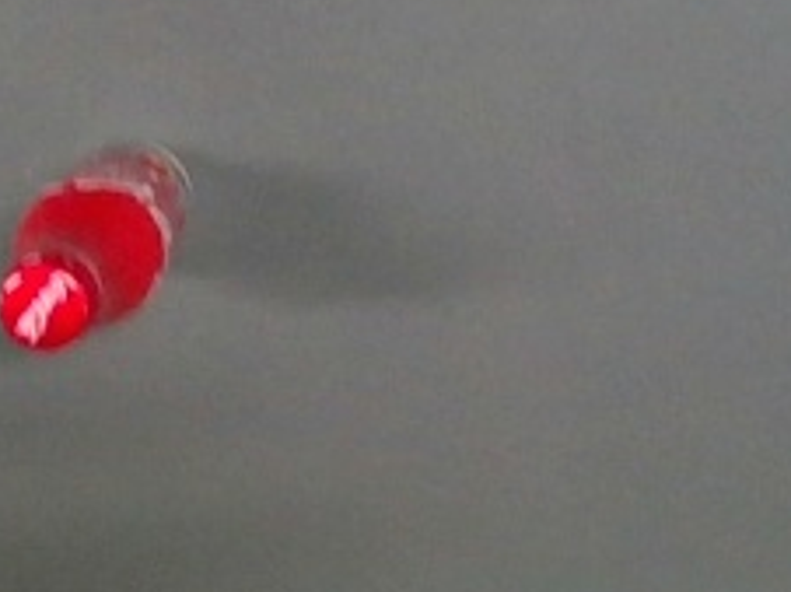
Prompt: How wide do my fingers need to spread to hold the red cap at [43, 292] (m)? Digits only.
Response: 0.027

